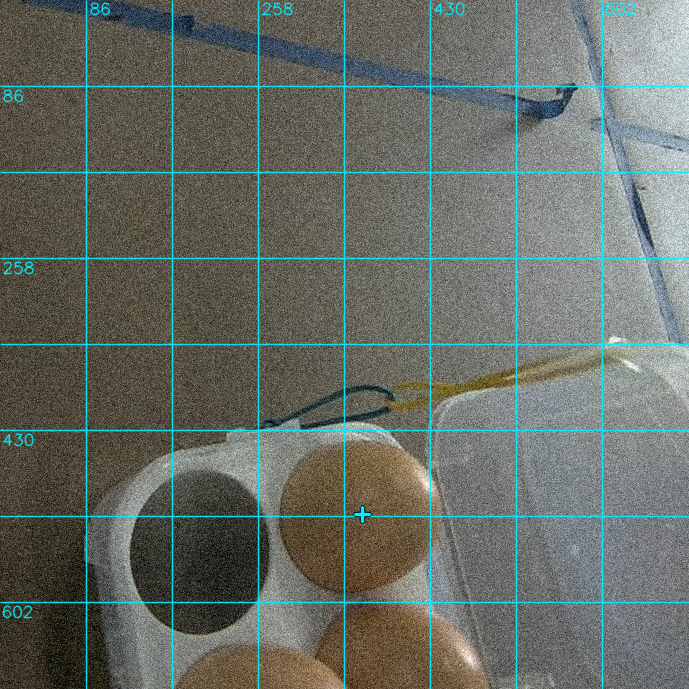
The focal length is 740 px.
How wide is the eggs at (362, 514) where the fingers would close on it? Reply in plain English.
About 46 mm, judging by the image.
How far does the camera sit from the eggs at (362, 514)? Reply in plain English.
Approximately 205 mm.
